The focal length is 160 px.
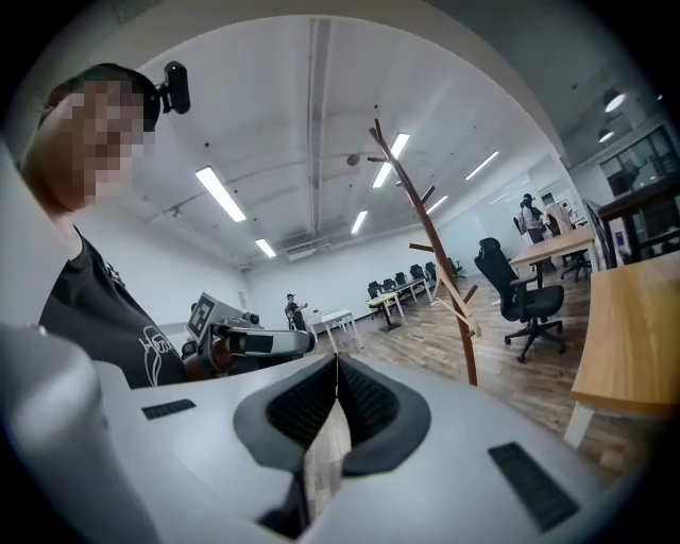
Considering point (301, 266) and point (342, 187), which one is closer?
point (342, 187)

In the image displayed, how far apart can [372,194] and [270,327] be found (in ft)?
17.053

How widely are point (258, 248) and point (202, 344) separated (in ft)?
16.878

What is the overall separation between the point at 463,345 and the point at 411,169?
4.707 m

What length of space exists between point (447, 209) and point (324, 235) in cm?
514.1

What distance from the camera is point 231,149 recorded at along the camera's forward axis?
165.4 centimetres

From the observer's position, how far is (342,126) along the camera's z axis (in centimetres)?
202.6

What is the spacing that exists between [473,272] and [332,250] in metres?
5.401

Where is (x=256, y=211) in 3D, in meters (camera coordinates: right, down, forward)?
(-1.832, -1.350, 3.166)

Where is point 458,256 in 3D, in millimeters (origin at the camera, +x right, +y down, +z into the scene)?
(4742, -678, 5581)

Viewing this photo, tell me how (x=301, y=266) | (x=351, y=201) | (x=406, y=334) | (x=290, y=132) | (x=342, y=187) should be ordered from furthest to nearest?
(x=301, y=266)
(x=351, y=201)
(x=342, y=187)
(x=406, y=334)
(x=290, y=132)

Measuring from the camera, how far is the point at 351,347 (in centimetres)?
307.8

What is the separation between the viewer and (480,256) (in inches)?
50.43

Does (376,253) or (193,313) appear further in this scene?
(376,253)

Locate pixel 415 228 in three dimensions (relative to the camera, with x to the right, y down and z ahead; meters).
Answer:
(3.199, -1.882, 6.288)

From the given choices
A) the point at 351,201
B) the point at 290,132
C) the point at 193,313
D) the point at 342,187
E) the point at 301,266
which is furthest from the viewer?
the point at 301,266

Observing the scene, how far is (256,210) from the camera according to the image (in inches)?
123.13

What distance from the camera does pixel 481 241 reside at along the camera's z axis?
4.098ft

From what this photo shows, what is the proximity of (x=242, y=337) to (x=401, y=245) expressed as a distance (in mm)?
6472

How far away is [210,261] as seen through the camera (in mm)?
3426

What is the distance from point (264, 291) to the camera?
16.717ft

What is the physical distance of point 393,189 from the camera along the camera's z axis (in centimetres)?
442.4

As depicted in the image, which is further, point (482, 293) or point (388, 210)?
point (388, 210)
